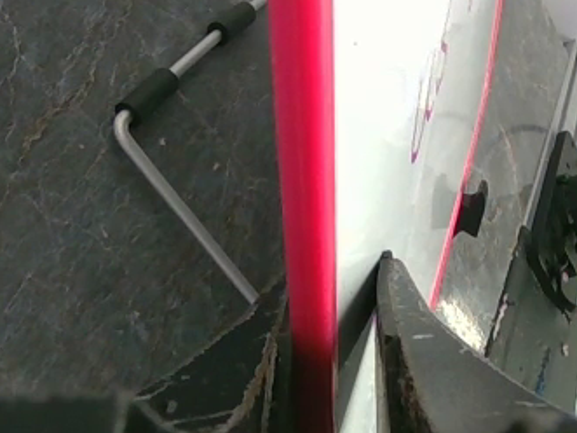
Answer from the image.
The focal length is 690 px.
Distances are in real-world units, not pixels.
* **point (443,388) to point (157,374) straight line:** 16.0 cm
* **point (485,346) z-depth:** 40.3 cm
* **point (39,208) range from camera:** 20.8 cm
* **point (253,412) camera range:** 7.3 cm
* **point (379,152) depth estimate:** 12.5 cm
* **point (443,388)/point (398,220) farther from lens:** point (398,220)
